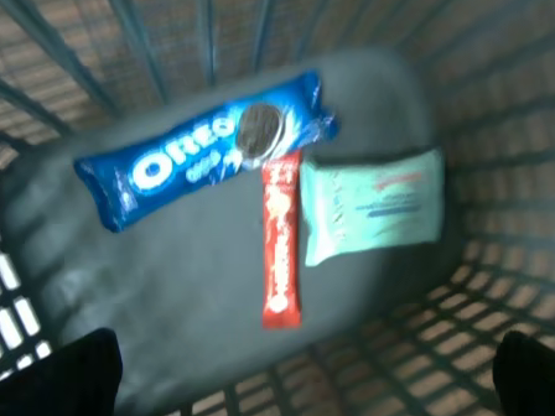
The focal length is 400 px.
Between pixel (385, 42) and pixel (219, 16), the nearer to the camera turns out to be pixel (219, 16).
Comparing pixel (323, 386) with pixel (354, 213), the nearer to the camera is pixel (323, 386).
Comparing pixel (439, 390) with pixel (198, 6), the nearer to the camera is pixel (198, 6).
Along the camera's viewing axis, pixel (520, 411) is 8.1 centimetres out.
